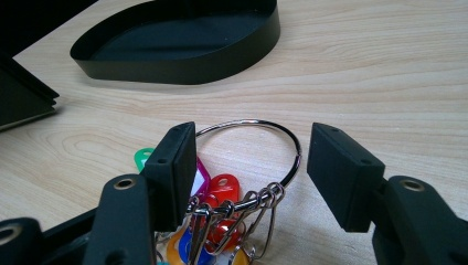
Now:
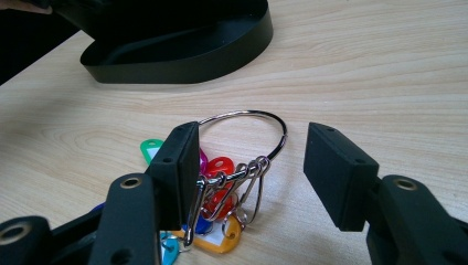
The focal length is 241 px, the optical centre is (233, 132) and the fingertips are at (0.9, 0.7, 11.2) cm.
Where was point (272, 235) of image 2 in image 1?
out of view
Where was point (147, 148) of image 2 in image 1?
[141, 159]
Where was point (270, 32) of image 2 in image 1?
[278, 31]
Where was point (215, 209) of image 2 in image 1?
[221, 242]
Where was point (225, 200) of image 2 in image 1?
[232, 231]
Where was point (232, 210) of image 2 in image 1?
[240, 243]
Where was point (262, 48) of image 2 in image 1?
[268, 48]
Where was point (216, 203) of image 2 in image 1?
[222, 234]
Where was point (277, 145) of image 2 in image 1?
[291, 167]
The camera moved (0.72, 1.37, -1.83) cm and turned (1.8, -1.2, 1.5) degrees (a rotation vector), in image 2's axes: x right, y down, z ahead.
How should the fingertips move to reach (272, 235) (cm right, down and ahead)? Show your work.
Match in image 1: out of view, so can't triangulate
Depth by eye ≈ 12.8 cm
Right of the camera = (x - centre x) · depth / focal length = (272 - 233) · 12.8 / 241 = 2.1 cm
Down from the camera = (y - centre y) · depth / focal length = (235 - 132) · 12.8 / 241 = 5.5 cm
From the fingertips = (right, down, depth) - fingertips = (2.1, 5.5, 12.8) - (0.9, 0.7, 11.2) = (1.2, 4.8, 1.6) cm
Would the fingertips close on that exact spot? no
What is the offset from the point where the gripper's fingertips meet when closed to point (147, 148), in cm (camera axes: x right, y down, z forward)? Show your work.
Match in image 1: (141, 159)
Lens distortion: small
With the camera's turn undone = (141, 159) rotated by (-1.8, 1.2, -1.5) degrees = (147, 169)
Shift in y = 169 - 148 = 21 px
Pixels from centre = 169 - 132 = 37 px
Depth = (focal length · move down - pixels from centre · move ahead) / shift = (241 · 1.37 - 37 · (-1.83)) / 21 = (330.17 - (-67.71)) / 21 = 397.88 / 21 = 18.9 cm
Right of the camera = (x - centre x) · depth / focal length = (147 - 233) · 18.9 / 241 = -6.7 cm
Down from the camera = (y - centre y) · depth / focal length = (148 - 132) · 18.9 / 241 = 1.3 cm
From the fingertips = (right, down, depth) - fingertips = (-6.7, 1.3, 18.9) - (0.9, 0.7, 11.2) = (-7.6, 0.6, 7.7) cm
Would the fingertips close on that exact spot? no
